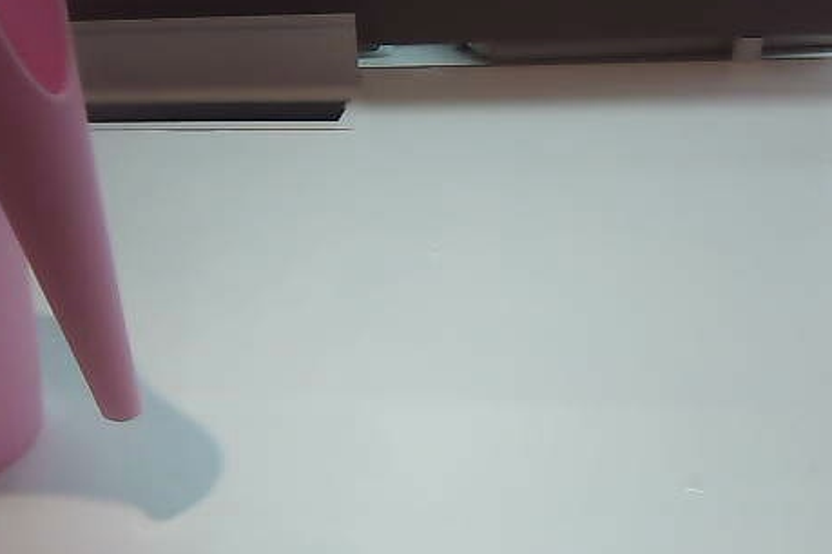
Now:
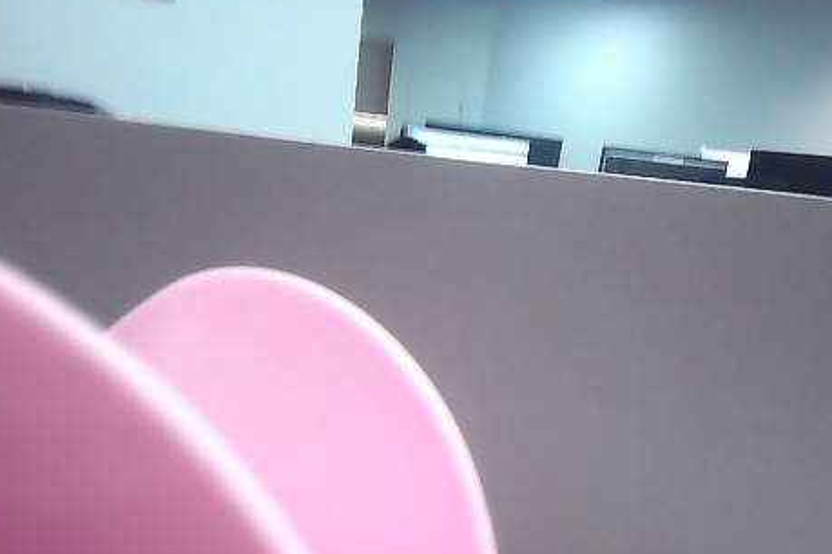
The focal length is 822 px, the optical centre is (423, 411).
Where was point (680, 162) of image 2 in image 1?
out of view
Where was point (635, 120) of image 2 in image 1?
out of view
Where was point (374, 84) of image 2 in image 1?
out of view
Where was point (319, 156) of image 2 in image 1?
out of view
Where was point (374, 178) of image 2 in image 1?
out of view
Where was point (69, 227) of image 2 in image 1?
out of view
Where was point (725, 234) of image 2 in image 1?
out of view
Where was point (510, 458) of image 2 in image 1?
out of view
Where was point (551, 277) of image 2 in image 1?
out of view
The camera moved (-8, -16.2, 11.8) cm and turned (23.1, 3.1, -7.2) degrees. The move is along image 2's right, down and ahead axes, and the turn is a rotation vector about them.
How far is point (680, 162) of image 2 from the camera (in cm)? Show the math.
Match in image 1: out of view, so can't triangulate
Depth ≈ 327.7 cm
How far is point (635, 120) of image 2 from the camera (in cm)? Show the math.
Match in image 1: out of view, so can't triangulate
Depth ≈ 487.3 cm
